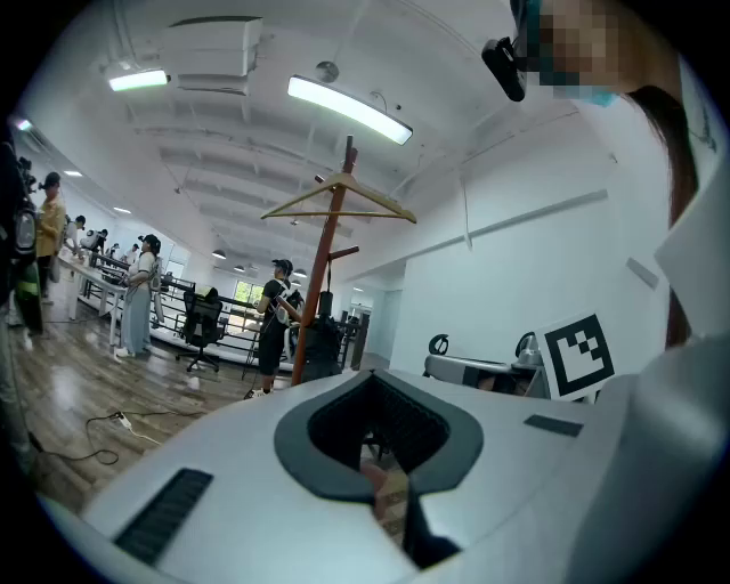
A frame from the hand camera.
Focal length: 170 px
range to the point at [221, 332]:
76in.
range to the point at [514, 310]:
41in.
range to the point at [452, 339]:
58in.
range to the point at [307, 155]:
83in.
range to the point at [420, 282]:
82in.
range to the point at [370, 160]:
89in.
